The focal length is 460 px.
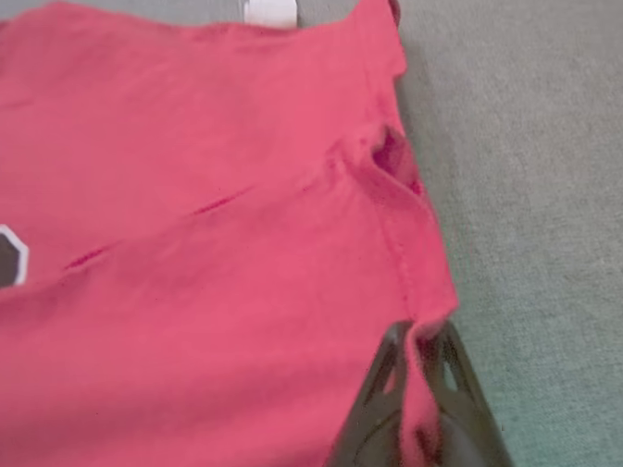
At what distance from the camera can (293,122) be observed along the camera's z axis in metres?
0.199

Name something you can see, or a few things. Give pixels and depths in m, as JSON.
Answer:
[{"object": "garment", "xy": [98, 251], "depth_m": 0.173}]

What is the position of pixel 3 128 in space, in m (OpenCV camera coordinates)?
(-0.129, -0.043, 0.230)

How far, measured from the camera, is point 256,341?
0.141 metres

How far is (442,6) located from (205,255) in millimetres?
200

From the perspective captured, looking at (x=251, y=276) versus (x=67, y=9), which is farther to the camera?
(x=67, y=9)

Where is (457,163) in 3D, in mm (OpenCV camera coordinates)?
(61, -30, 189)

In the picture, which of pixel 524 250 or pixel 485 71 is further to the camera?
pixel 485 71

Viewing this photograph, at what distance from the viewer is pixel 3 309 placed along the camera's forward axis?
0.549 ft

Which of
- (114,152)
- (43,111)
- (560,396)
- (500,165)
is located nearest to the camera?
(560,396)

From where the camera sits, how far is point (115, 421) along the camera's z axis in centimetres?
13.5

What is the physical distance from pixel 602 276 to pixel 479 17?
0.170 meters

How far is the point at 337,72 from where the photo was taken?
0.694ft

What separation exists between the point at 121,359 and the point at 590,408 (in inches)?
5.74

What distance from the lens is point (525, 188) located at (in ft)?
0.582

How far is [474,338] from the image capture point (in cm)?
14.5

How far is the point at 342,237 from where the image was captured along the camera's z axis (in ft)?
0.492

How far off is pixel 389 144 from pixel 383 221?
0.028 metres
